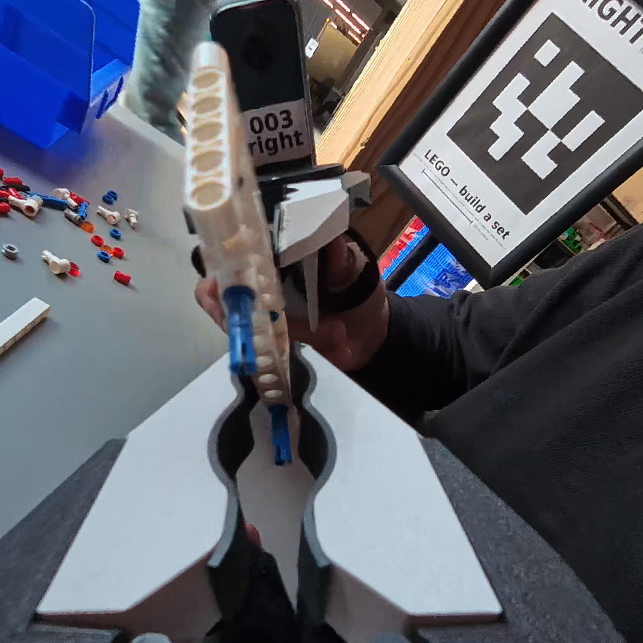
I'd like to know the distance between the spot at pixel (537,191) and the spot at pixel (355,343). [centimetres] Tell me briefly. Just about 40.9 cm.
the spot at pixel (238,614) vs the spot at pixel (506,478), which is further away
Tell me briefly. Probably the spot at pixel (506,478).
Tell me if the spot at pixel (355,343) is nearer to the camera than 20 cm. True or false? false
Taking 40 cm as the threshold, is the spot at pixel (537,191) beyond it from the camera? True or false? true
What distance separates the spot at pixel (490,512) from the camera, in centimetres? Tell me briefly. Approximately 7.8 cm.
